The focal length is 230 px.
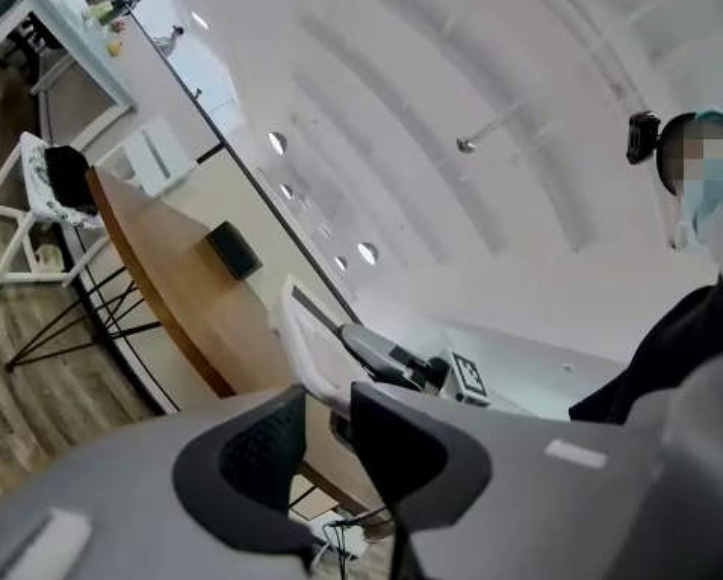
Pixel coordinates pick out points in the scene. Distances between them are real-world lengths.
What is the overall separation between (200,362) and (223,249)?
533 millimetres

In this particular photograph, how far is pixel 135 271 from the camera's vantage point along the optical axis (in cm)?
25.5

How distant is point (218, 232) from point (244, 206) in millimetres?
191

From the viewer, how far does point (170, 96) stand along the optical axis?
2.158 ft

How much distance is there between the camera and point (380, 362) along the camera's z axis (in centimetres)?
22.5

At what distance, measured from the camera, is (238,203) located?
2.652 ft

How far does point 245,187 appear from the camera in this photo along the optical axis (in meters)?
0.81

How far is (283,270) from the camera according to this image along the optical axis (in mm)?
877

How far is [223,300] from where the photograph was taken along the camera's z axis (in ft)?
1.66

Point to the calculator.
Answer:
[306, 333]

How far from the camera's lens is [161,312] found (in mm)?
272

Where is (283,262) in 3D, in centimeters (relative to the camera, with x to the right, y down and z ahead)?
(-31.2, -10.9, 87.5)

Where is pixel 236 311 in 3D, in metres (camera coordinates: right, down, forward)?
(-0.328, 0.060, 0.549)

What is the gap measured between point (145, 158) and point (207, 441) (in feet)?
3.73

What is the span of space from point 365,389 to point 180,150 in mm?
1081
